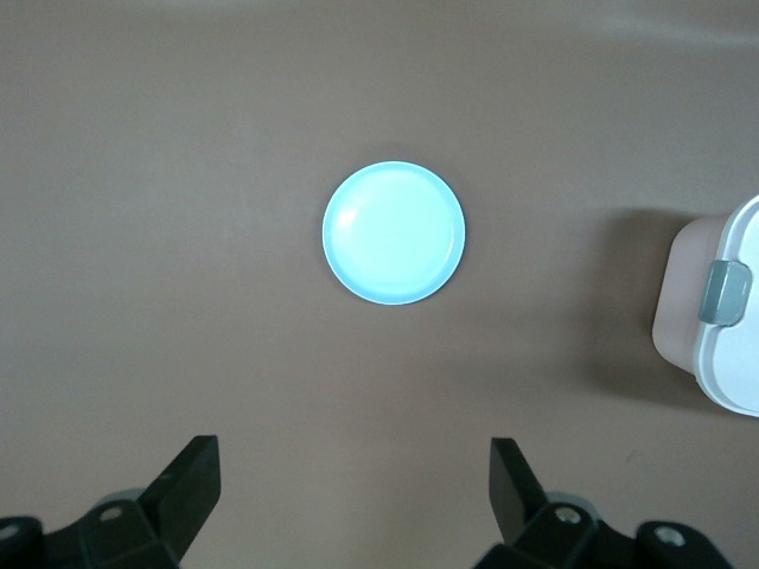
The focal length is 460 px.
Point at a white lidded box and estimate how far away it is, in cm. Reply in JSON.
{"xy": [724, 321], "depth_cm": 45.8}
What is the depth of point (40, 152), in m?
0.622
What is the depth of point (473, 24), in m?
0.589
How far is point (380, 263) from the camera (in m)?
0.614
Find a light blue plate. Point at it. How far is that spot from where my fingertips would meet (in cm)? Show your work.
Where the fingertips would meet: at (354, 463), depth ≈ 16.4 cm
Light blue plate: at (394, 232), depth ≈ 60.9 cm
Forward = object depth - fingertip depth = 60.9 - 16.4 = 44.5 cm
Right of the fingertips ≈ 2.5 cm
Down from the fingertips ≈ -13.7 cm
Distance = sqrt(forward^2 + right^2 + down^2) = sqrt(44.5^2 + 2.5^2 + (-13.7)^2) = 46.6 cm
